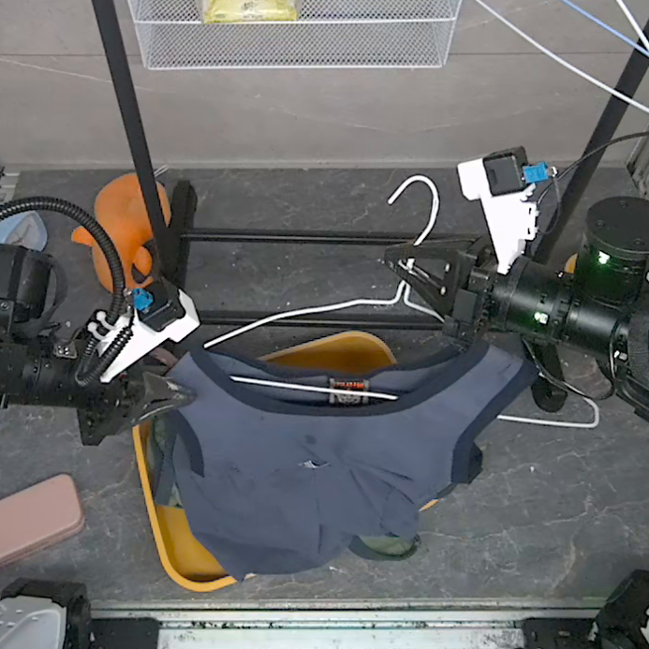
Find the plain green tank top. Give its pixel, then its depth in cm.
(389, 544), 76.5 cm
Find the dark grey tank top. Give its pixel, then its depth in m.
(269, 467), 0.750 m
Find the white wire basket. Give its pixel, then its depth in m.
(229, 5), 0.879 m
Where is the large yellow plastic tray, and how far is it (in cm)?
(189, 560), 81.5 cm
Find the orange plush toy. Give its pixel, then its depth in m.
(120, 200), 1.074 m
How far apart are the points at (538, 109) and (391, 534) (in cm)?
77.0
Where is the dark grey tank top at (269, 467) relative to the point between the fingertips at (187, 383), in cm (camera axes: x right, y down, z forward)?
7.6, 11.6, 10.0
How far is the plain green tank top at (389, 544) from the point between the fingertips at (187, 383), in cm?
31.7
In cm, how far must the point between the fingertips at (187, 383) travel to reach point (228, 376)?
4.0
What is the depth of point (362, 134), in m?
1.214
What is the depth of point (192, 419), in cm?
67.3
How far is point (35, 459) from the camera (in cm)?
90.1
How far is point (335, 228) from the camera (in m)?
1.149
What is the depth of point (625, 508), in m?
0.859
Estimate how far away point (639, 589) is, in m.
0.674
